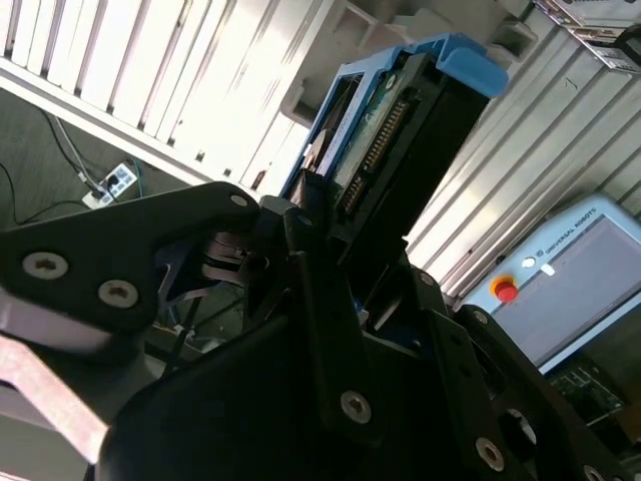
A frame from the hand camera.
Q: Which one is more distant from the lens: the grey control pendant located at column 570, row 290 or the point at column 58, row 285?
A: grey control pendant located at column 570, row 290
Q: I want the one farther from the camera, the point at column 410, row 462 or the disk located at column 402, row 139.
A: disk located at column 402, row 139
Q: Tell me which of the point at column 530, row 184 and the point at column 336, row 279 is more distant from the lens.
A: point at column 530, row 184
